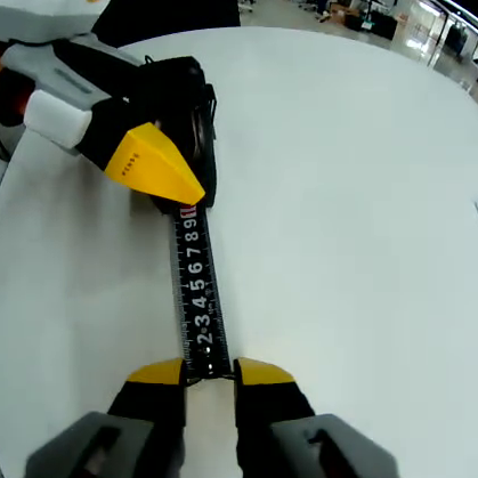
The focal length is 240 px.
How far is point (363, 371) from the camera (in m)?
0.118
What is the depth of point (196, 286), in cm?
12.5
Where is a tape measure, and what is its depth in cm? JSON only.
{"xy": [194, 276], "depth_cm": 12.8}
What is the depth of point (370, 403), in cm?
10.9
